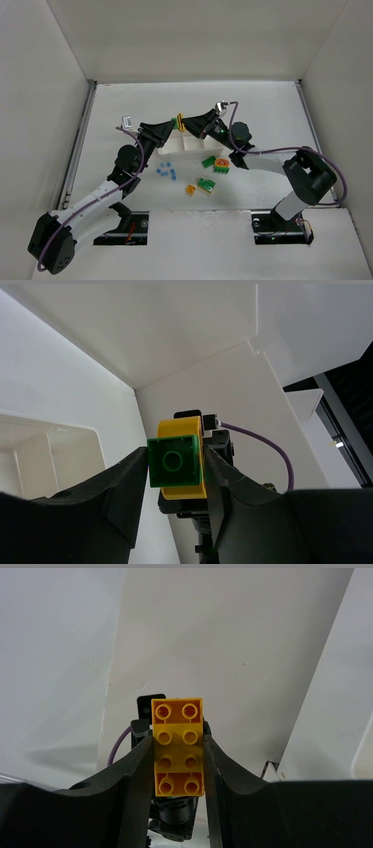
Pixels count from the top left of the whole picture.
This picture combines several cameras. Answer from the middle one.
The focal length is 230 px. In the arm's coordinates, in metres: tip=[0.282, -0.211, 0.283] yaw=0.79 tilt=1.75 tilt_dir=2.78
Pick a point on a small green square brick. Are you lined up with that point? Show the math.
Small green square brick: at (173, 461)
Spot straight below the gripper: (178, 451)
Offset right in the picture ≈ 0.001 m
Offset up in the picture ≈ -0.008 m
Picture right, in the arm's axes = (cos(yaw), sin(yaw)) = (cos(0.79), sin(0.79)) = (0.704, 0.710)
Picture up, in the arm's axes = (-sin(yaw), cos(yaw)) = (-0.710, 0.704)
Move = offset right × picture right + offset up × picture up = 0.001 × (0.704, 0.710) + (-0.008) × (-0.710, 0.704) = (0.006, -0.005) m
New position = tip + move = (0.282, -0.211) + (0.006, -0.005) = (0.288, -0.216) m
Distance to move = √(0.006² + (-0.005)²) = 0.008 m
Lined up (within 0.02 m)? 0.008 < 0.02, so yes
